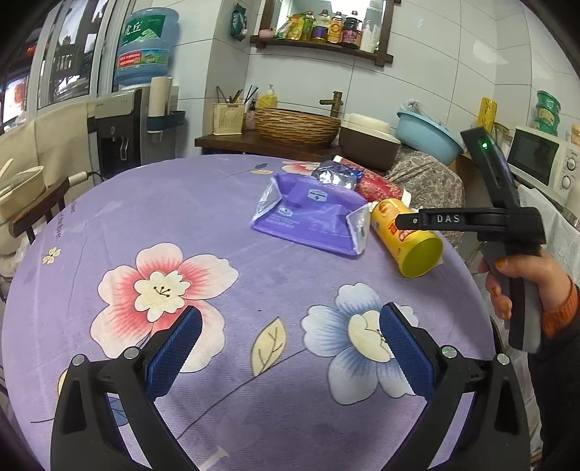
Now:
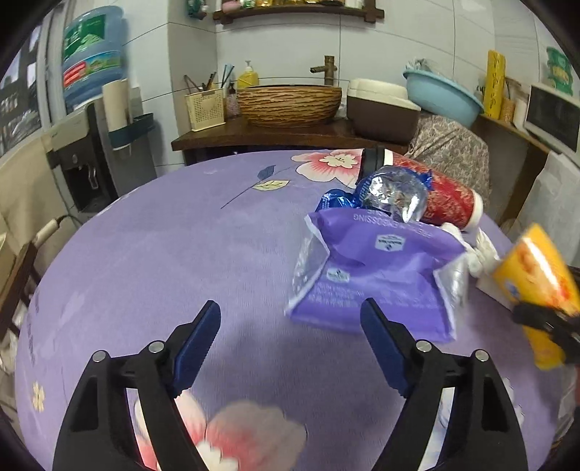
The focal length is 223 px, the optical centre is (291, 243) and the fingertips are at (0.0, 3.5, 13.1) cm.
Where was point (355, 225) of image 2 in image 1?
[297, 183]
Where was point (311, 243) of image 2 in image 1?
[271, 188]
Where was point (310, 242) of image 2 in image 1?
[271, 188]
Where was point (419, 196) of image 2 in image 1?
[352, 183]
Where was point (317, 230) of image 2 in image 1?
[275, 182]
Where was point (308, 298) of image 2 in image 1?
[265, 219]
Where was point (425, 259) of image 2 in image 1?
[341, 209]
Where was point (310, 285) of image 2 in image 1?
[267, 211]
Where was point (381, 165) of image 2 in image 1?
[330, 162]
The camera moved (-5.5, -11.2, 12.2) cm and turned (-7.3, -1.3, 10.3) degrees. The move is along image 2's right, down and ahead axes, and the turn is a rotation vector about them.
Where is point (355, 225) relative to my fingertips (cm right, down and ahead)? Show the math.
Match in image 1: (297, 183)
Lens distortion: small
Without the rotation = (297, 183) rotated by (7.3, 1.3, -10.3) degrees = (288, 151)
Parallax in y = 151 - 225 = -74 px
Pixels from centre = 151 - 243 = -92 px
Depth = (focal length * move down - pixels from centre * move ahead) / parallax = (223 * (-11.2) - (-92) * 12.2) / (-74) = (-2497.6 - (-1122.4)) / (-74) = -1375.2 / (-74) = 18.6 cm
Right of the camera ~ 5.5 cm
Down from the camera ~ -1.5 cm
From the fingertips = (right, down, depth) - fingertips = (5.5, -1.5, 18.6) - (0.0, 3.5, 13.1) = (5.5, -5.0, 5.5) cm
Between the fingers? no
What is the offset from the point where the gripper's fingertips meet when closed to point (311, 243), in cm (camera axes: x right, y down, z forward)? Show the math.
Match in image 1: (271, 188)
Lens distortion: small
Without the rotation = (271, 188) rotated by (7.3, 1.3, -10.3) degrees = (263, 161)
Parallax in y = 161 - 243 = -82 px
Pixels from centre = 161 - 243 = -82 px
Depth = (focal length * move down - pixels from centre * move ahead) / parallax = (223 * (-11.2) - (-82) * 12.2) / (-82) = (-2497.6 - (-1000.4)) / (-82) = -1497.2 / (-82) = 18.3 cm
Right of the camera = (x - centre x) * depth / focal length = (311 - 291) * 18.3 / 223 = 1.6 cm
Down from the camera = (y - centre y) * depth / focal length = (243 - 243) * 18.3 / 223 = 0.0 cm
From the fingertips = (right, down, depth) - fingertips = (1.6, 0.0, 18.3) - (0.0, 3.5, 13.1) = (1.6, -3.5, 5.2) cm
Between the fingers? no
